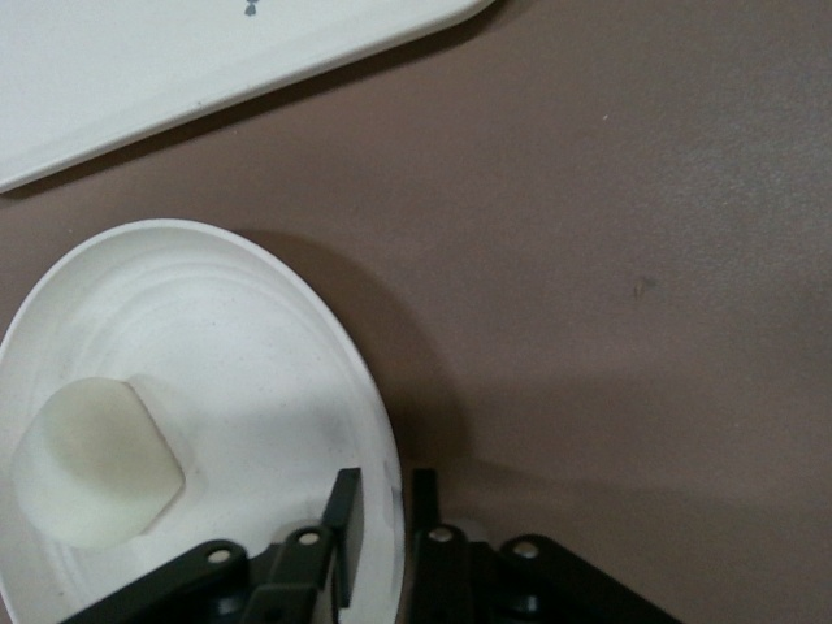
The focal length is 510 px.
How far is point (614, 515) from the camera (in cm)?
14.8
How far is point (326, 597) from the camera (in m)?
0.102
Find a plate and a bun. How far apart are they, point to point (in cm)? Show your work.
Plate: pixel (235, 351), depth ≈ 18.4 cm
Bun: pixel (90, 458), depth ≈ 16.8 cm
Offset across the image ≈ 5.6 cm
Depth offset = 18.4 - 16.8 = 1.6 cm
Total distance = √(offset across the image² + depth offset²) = √(5.6² + 1.6²) = 5.8 cm
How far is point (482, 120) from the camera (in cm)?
16.1
